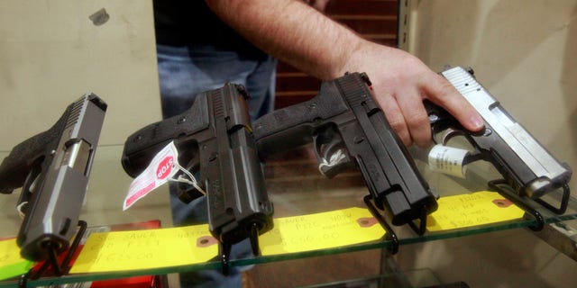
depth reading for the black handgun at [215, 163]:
51.1 cm
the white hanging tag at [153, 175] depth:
51.5 cm
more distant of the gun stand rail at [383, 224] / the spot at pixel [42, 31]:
The spot at pixel [42, 31]
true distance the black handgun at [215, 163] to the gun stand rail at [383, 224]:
17.1 cm
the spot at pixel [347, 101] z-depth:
59.0 cm
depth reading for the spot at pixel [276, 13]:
64.7 cm
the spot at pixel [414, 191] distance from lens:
46.3 cm
